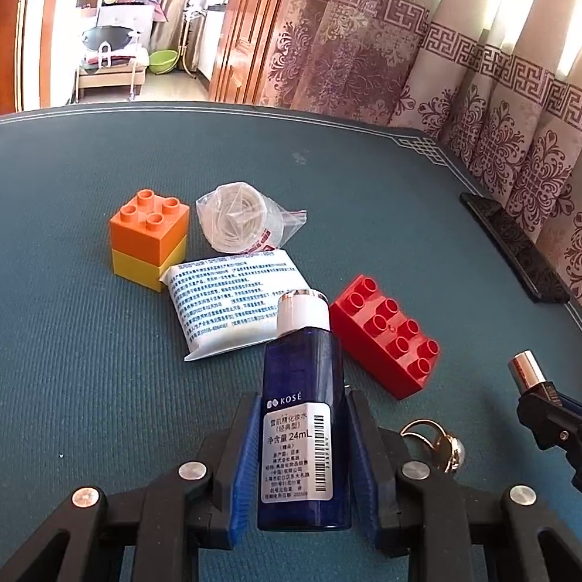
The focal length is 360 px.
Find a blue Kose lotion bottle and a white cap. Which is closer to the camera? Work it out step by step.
Blue Kose lotion bottle: pixel (303, 443), depth ≈ 9.6 cm
White cap: pixel (303, 308), depth ≈ 13.0 cm
Compare the depths: 9.6 < 13.0
Closer to the camera: blue Kose lotion bottle
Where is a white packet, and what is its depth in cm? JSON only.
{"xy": [225, 300], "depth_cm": 16.9}
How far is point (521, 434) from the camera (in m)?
0.189
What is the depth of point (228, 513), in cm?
6.5
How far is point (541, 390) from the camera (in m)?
0.166
